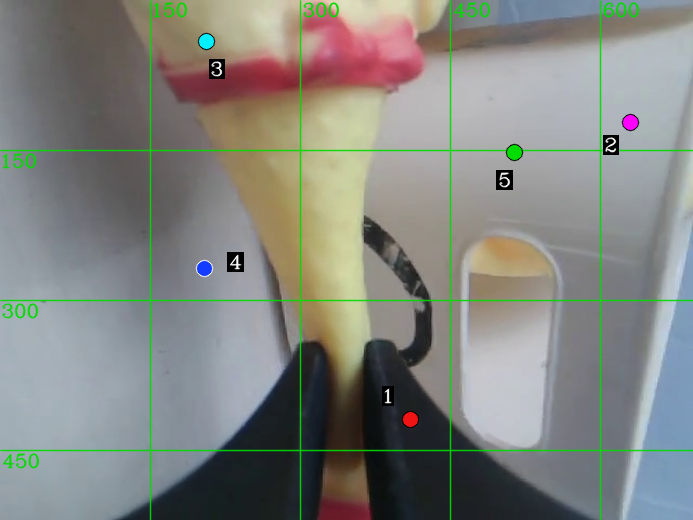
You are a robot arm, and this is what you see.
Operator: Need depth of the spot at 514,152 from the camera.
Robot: approx. 6.2 inches
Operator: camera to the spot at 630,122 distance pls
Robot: approx. 5.5 inches
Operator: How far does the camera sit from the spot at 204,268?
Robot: approx. 8.4 inches
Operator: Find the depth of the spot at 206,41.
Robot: approx. 3.0 inches
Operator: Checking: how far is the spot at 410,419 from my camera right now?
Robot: approx. 3.3 inches
